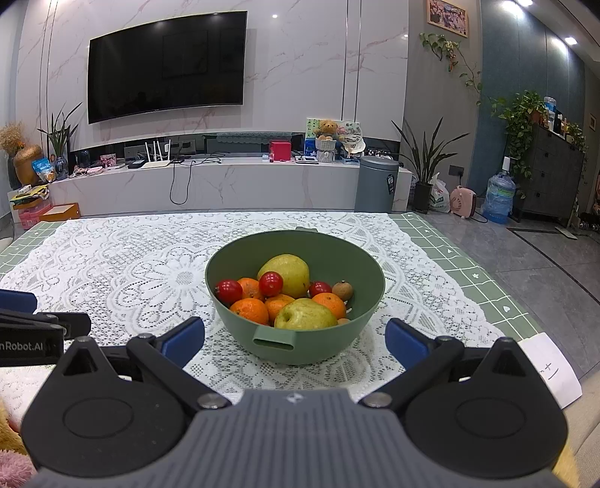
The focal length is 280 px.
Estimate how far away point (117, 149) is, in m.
1.783
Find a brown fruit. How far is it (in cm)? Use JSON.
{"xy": [342, 288], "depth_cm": 35.0}
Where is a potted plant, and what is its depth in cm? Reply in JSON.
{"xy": [426, 161], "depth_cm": 187.0}
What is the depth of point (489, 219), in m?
2.011
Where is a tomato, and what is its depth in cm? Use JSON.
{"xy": [272, 282], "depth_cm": 32.1}
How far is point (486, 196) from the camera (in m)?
2.019
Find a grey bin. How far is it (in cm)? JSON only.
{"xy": [378, 173], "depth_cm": 158.6}
